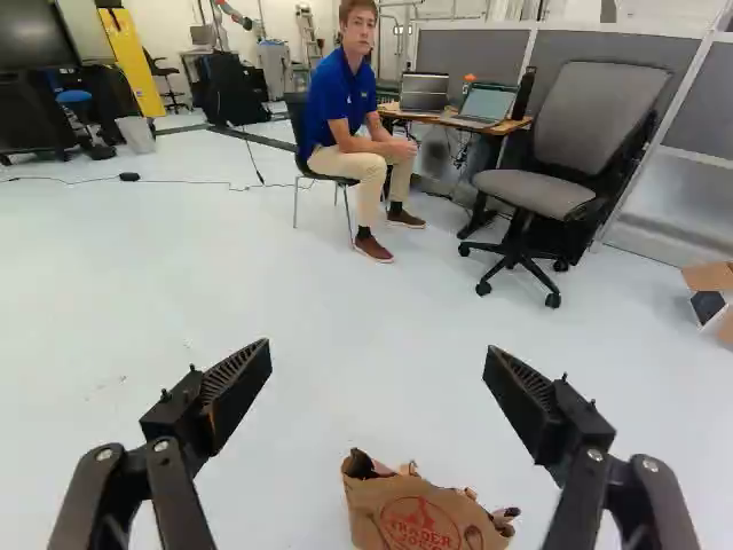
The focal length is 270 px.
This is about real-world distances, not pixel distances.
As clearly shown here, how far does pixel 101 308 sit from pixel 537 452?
1982 millimetres

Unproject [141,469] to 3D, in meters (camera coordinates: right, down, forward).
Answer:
(-0.087, 0.068, 0.099)

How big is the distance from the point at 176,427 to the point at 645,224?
8.851 feet

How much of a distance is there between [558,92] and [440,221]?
1.019m

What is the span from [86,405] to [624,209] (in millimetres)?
3202

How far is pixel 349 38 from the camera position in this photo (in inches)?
45.14

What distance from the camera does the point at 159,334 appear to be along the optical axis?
4.198ft

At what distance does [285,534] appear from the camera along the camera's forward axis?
74.3 centimetres

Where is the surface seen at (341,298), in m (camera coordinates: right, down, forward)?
(-0.183, 0.060, 1.467)

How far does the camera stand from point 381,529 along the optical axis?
631 millimetres

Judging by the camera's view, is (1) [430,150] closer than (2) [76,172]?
Yes

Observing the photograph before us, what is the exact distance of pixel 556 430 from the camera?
4.41 inches

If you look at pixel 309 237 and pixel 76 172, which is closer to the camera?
pixel 309 237

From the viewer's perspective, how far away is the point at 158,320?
1.346 metres

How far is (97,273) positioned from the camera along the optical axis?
1.637 m

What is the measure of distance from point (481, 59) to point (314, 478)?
2.266 meters

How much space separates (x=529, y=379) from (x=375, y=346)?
1.117 meters

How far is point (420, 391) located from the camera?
3.497 feet

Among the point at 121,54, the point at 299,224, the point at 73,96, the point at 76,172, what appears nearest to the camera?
the point at 299,224

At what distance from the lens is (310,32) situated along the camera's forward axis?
20.799 ft

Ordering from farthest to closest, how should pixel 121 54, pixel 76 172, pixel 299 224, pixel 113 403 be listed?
pixel 121 54 > pixel 76 172 > pixel 299 224 > pixel 113 403

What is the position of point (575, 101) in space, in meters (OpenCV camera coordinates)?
(0.924, -0.861, 1.236)

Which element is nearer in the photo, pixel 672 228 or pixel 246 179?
pixel 672 228
